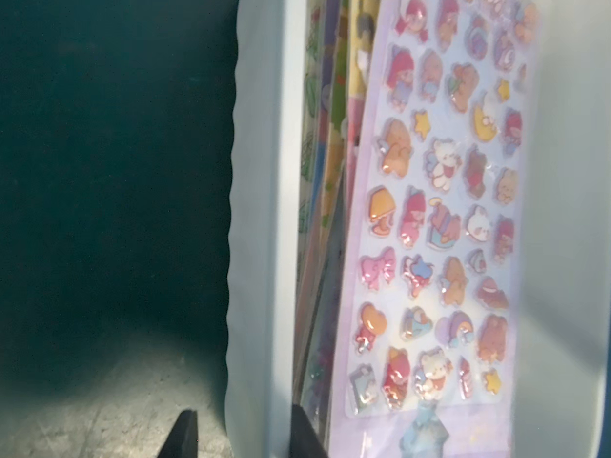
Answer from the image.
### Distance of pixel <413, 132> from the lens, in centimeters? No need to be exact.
14

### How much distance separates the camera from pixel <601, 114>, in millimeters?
184

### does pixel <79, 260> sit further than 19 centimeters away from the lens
no

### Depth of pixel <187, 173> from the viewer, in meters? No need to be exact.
0.13

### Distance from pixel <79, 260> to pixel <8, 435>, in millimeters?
59

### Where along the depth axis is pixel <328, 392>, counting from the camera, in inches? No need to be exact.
5

